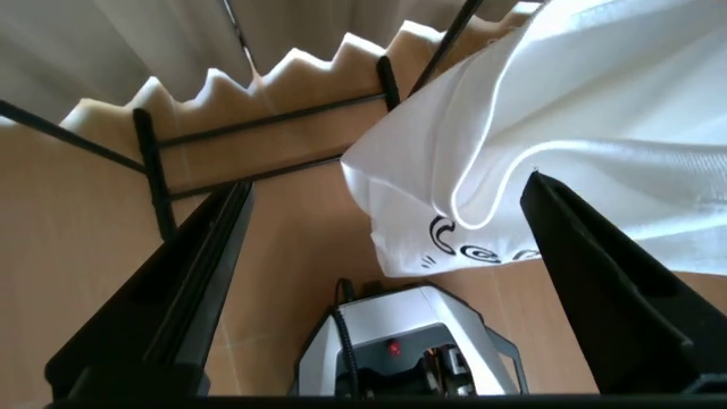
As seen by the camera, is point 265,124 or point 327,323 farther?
point 265,124

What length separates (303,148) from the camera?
3.786 feet

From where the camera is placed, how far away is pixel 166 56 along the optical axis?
0.914 m

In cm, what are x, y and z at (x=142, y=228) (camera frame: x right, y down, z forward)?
(-64.5, 7.0, 109.1)

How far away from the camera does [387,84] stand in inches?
46.42

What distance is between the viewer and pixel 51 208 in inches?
42.31

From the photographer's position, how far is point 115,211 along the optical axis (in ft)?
3.573

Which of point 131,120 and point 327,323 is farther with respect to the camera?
point 131,120

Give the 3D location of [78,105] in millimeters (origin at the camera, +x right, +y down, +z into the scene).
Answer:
(-831, -297, 1083)

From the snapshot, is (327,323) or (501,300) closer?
(327,323)

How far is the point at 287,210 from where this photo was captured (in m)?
1.134

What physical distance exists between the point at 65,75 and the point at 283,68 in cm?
56.4

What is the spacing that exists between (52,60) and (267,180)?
56.9cm

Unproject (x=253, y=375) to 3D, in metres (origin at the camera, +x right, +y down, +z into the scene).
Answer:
(-0.308, 0.495, 1.067)

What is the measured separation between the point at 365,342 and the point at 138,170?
0.783m

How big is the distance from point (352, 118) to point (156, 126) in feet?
1.968

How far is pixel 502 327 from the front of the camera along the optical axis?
3.742ft

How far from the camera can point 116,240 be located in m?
1.082

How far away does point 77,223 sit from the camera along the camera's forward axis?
1077mm

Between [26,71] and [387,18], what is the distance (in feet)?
2.901

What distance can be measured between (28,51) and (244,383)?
96.5 cm
